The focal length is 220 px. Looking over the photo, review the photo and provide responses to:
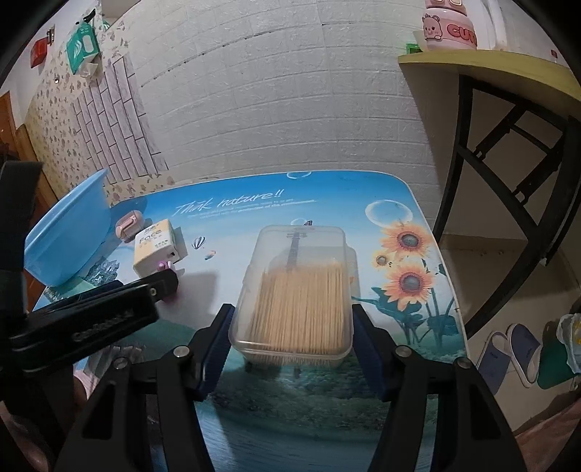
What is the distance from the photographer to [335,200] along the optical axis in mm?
234

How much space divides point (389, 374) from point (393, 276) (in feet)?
0.323

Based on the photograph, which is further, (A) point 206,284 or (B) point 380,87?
(B) point 380,87

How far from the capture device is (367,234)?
188 millimetres

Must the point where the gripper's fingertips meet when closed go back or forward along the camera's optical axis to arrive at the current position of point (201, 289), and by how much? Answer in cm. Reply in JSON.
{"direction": "forward", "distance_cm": 4.0}

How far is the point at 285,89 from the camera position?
53.6 cm

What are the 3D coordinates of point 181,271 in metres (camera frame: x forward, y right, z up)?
(0.188, -0.102, -0.020)

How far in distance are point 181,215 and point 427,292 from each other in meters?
0.285

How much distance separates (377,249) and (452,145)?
66.7 cm

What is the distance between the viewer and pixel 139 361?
123mm

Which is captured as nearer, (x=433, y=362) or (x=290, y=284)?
(x=433, y=362)

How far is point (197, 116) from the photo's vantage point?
62.9 cm

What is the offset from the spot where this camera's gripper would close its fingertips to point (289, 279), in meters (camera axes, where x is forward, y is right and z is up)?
(0.007, -0.002, 0.018)

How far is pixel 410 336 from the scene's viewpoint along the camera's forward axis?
0.115 m

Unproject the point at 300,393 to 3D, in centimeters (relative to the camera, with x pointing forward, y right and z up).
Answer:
(10.3, 0.5, -7.8)

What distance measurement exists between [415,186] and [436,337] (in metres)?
0.715

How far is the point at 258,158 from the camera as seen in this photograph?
725mm

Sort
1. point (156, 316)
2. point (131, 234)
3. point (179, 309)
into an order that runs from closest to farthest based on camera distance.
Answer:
point (156, 316) → point (179, 309) → point (131, 234)

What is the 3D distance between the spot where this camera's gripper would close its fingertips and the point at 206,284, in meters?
0.083

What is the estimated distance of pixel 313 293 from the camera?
0.413 feet

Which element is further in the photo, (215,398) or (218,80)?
(218,80)

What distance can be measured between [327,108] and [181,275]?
0.615 metres

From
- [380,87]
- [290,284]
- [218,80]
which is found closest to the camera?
[290,284]

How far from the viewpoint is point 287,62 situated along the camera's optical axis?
0.469 meters

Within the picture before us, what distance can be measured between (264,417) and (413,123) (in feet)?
2.448

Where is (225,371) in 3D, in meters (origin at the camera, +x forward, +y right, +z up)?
(0.117, -0.040, -0.074)

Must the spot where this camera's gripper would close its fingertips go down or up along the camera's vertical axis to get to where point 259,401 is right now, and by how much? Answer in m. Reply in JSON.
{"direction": "down", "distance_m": 0.048}
